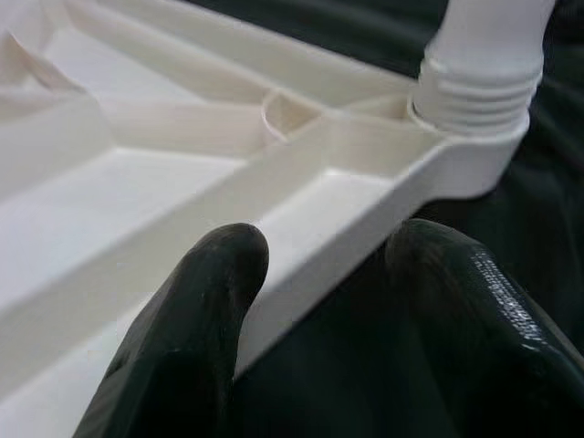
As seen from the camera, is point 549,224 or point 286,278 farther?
point 549,224

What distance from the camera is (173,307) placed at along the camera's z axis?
0.061 metres

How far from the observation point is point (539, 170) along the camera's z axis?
21.9 cm

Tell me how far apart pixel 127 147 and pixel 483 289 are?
0.196 m

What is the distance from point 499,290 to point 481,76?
0.124 meters

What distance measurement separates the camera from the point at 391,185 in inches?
5.88

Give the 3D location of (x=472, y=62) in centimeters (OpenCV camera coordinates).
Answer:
(7.4, -6.4, 15.3)

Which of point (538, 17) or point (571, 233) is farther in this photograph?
point (571, 233)

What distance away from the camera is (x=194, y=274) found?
0.226 ft

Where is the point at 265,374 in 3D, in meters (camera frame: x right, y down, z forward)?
(-0.010, 0.054, 0.128)

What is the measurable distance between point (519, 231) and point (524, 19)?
0.098 meters

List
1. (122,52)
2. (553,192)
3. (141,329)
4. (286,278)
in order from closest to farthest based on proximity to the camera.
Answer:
(141,329) < (286,278) < (553,192) < (122,52)

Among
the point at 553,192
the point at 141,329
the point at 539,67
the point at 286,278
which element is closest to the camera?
the point at 141,329

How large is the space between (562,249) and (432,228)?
13.7 centimetres

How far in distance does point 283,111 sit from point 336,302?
11.2cm

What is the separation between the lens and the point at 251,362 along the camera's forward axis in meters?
0.131

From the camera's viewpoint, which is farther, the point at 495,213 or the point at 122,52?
the point at 122,52

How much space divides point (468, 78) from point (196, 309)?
0.149m

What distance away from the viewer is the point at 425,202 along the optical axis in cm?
19.0

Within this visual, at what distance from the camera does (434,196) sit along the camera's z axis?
196 millimetres

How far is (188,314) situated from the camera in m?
0.061

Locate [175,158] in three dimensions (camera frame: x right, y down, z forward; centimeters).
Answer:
(-6.3, -3.1, 19.7)

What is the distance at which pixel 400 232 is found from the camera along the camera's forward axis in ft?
0.313
